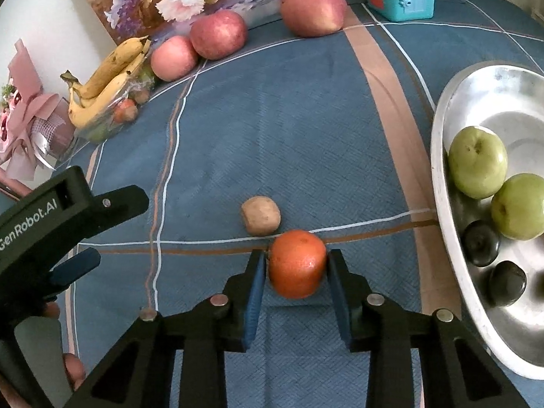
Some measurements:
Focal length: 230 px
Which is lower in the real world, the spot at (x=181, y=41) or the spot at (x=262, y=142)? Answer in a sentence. It's the spot at (x=262, y=142).
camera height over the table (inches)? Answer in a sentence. The camera is at 5.4in.
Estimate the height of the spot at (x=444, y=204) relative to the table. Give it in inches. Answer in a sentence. Its height is 1.2in.
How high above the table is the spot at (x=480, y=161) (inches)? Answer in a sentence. Its height is 1.6in.
